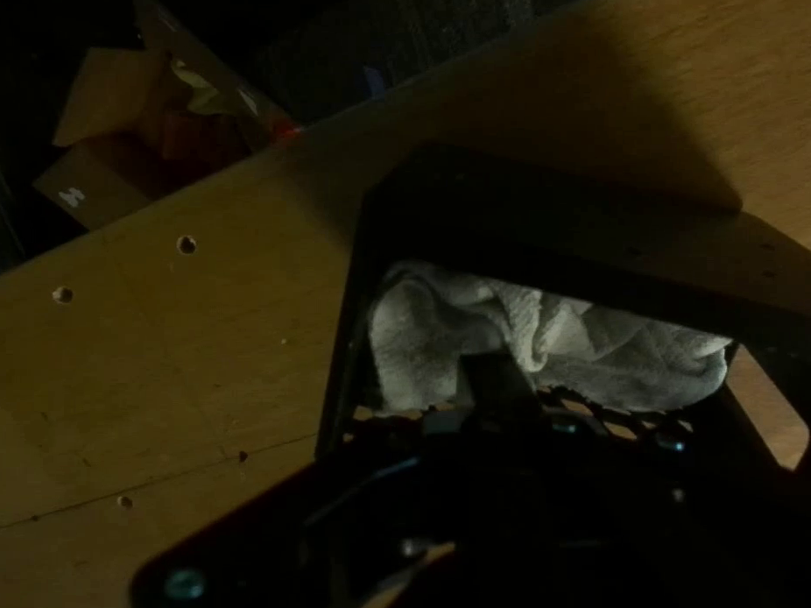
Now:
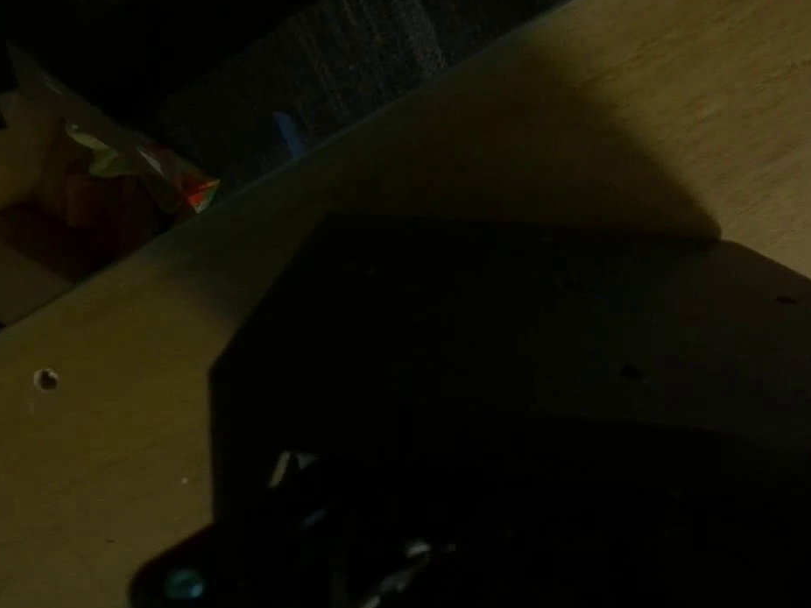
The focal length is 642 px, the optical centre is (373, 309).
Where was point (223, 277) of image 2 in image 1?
[338, 173]
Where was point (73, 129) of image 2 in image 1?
[178, 66]
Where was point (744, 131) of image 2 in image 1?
[787, 87]
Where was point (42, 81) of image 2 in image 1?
[159, 16]
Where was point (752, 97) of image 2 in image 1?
[798, 59]
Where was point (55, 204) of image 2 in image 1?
[153, 136]
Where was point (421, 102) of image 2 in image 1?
[518, 40]
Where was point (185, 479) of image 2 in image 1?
[284, 340]
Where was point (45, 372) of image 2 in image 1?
[186, 238]
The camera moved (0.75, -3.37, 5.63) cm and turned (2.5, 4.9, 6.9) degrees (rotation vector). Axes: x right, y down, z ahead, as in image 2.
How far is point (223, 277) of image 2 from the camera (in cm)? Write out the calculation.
In image 1: (338, 173)
Lens distortion: small
With the camera's turn undone = (338, 173) rotated by (-2.5, -4.9, -6.9) degrees = (269, 209)
Parallax in y = 209 - 277 = -68 px
Pixels from centre = 209 - 309 = -100 px
Depth = (focal length · move down - pixels from centre · move ahead) / parallax = (642 · (-3.37) - (-100) · 5.63) / (-68) = (-2163.54 - (-563)) / (-68) = -1600.54 / (-68) = 23.5 cm
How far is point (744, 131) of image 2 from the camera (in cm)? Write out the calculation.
In image 1: (787, 87)
Lens distortion: small
With the camera's turn undone = (787, 87) rotated by (-2.5, -4.9, -6.9) degrees = (682, 86)
Parallax in x = 682 - 744 = -62 px
Pixels from centre = 682 - 373 = 309 px
Depth = (focal length · move right - pixels from centre · move ahead) / parallax = (642 · 0.75 - 309 · 5.63) / (-62) = (481.5 - 1739.67) / (-62) = -1258.17 / (-62) = 20.3 cm
